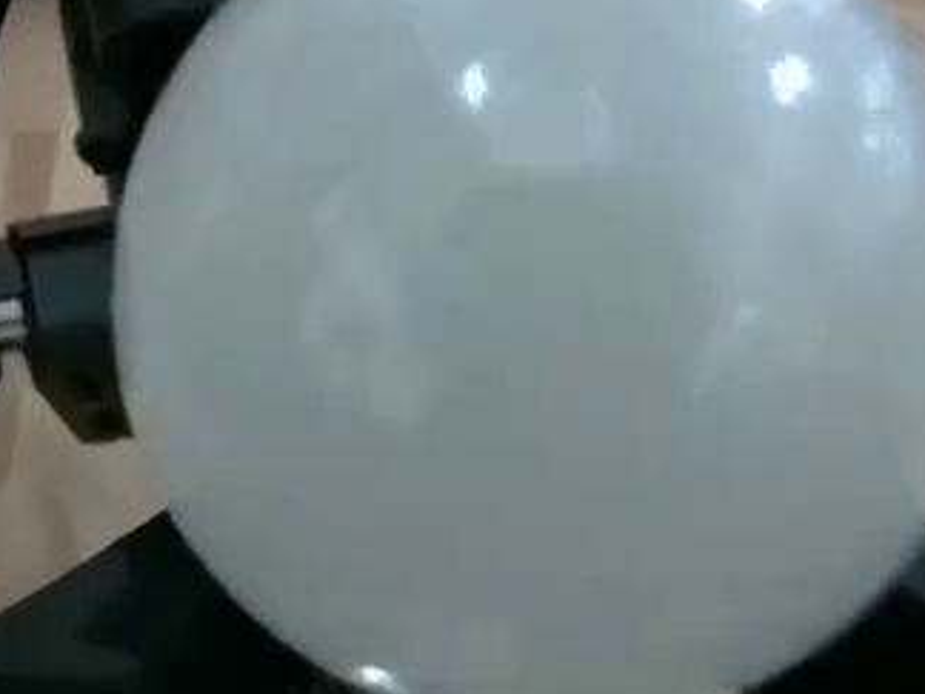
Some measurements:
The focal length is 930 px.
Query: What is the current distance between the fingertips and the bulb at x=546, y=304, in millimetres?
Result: 56 millimetres
